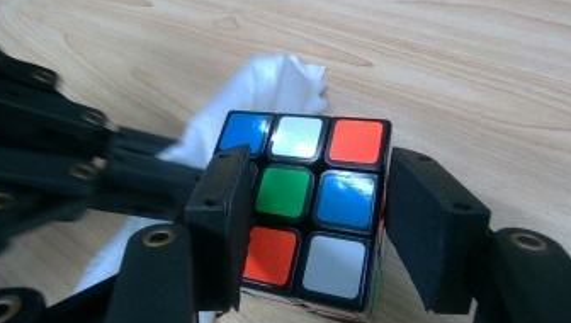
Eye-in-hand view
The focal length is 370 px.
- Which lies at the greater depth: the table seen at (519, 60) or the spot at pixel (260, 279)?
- The table seen at (519, 60)
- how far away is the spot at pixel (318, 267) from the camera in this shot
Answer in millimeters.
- 85mm
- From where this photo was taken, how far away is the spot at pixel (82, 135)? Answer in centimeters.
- 12.1cm
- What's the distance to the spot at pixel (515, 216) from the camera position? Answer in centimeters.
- 14.0cm
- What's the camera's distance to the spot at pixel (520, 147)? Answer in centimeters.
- 15.2cm
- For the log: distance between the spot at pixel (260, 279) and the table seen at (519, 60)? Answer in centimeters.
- 16.0cm
